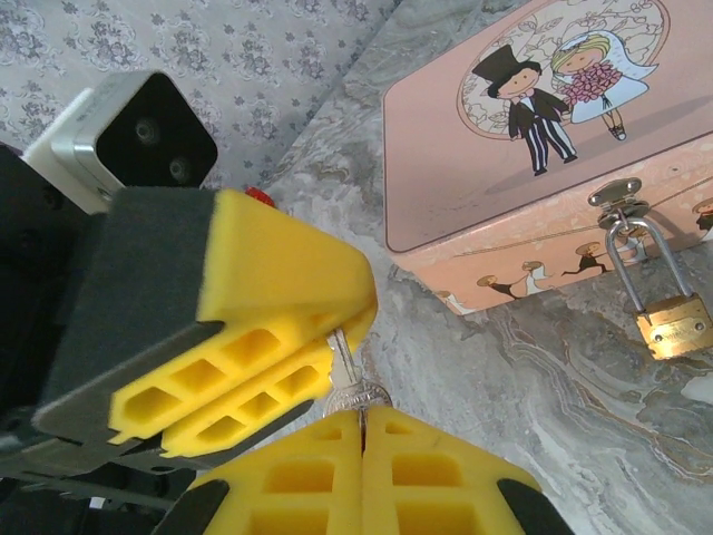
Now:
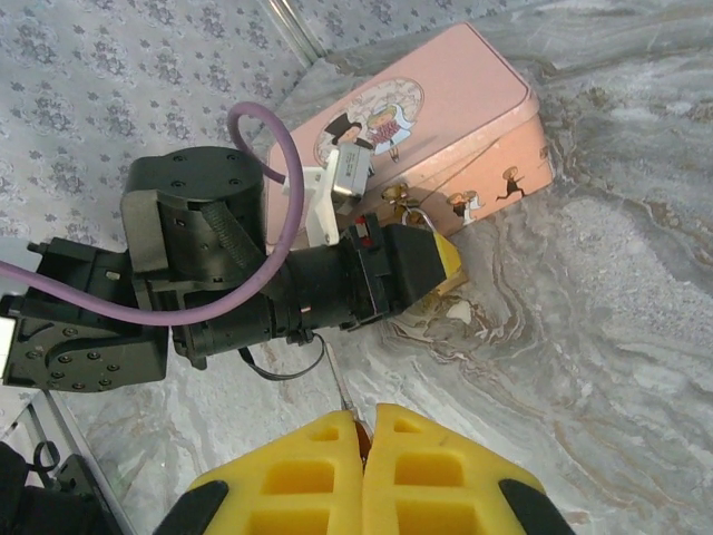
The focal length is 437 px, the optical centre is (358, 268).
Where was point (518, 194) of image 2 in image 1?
out of view
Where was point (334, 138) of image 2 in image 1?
[492, 87]
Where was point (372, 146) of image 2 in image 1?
[566, 106]
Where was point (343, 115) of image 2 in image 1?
[504, 48]
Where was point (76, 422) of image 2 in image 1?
hidden
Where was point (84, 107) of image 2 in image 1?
[147, 34]
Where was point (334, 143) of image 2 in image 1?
[493, 94]
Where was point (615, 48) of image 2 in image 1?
out of view
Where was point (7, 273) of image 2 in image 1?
moved
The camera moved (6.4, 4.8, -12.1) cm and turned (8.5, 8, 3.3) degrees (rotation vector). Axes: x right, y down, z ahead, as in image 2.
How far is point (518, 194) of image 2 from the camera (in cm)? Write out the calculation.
In image 1: out of view, so can't triangulate
Depth by eye ≈ 36.2 cm
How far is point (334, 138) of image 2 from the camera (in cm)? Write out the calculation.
In image 1: (492, 87)
Lens distortion: small
With the camera's turn undone = (492, 87) rotated by (-8.5, -8, -3.3) degrees = (415, 158)
Parallax in x = 415 − 334 = 81 px
Pixels from centre = 415 − 358 = 57 px
Depth = (focal length × move right − pixels from centre × move ahead) / parallax = (437 × 6.4 − 57 × (-12.1)) / 81 = (2796.8 − (-689.7)) / 81 = 3486.5 / 81 = 43.0 cm
